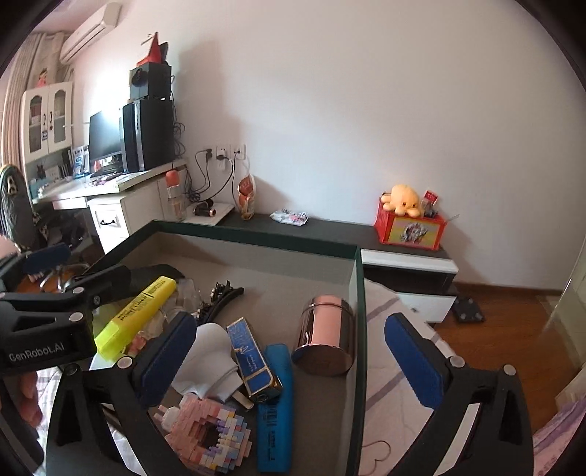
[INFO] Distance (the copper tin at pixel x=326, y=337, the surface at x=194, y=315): 12.2 centimetres
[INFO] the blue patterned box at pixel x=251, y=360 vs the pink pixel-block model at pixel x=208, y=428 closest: The pink pixel-block model
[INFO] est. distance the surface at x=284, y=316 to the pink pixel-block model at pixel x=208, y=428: 13.2 centimetres
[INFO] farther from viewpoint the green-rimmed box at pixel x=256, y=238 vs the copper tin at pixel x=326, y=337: The green-rimmed box
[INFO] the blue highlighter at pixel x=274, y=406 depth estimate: 12.4 centimetres
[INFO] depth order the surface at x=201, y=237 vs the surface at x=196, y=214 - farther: The surface at x=196, y=214
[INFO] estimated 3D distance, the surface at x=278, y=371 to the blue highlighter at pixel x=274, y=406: 2.7 centimetres
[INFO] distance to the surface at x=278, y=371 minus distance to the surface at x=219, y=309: -6.7 centimetres
